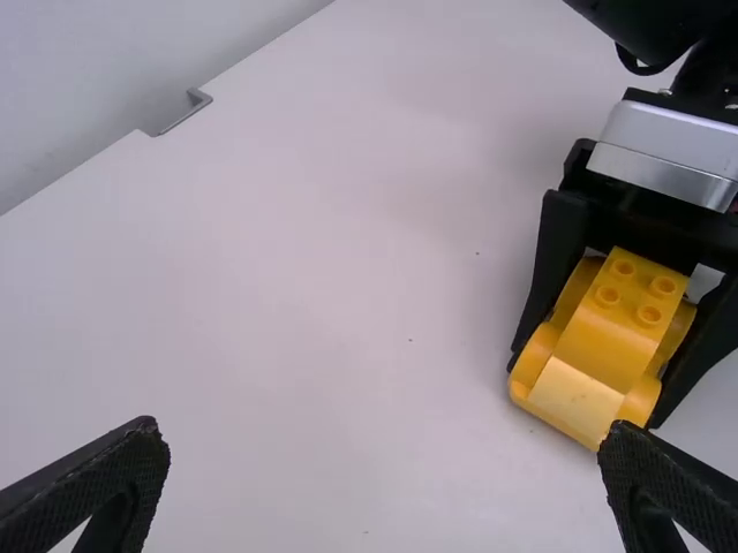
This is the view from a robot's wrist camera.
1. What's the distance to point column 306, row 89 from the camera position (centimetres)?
40.3 centimetres
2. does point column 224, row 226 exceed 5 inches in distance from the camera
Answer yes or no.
yes
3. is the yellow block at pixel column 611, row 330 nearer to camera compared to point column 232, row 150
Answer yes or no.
yes
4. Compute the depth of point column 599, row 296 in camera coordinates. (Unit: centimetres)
18.3 centimetres
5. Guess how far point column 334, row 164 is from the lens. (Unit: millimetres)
339 millimetres
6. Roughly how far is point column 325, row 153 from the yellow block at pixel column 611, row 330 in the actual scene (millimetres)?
246 millimetres
